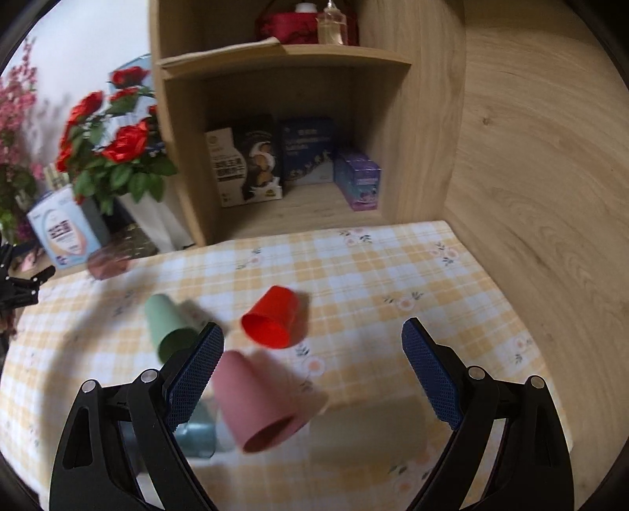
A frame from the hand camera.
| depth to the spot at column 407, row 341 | 10.4 cm |
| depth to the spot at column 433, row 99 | 33.5 cm |
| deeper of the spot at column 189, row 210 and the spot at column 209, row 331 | the spot at column 189, row 210 |
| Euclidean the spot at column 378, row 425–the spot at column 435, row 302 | 23.7 cm |
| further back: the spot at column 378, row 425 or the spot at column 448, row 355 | the spot at column 378, row 425 |
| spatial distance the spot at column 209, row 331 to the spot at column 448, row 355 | 9.8 cm |
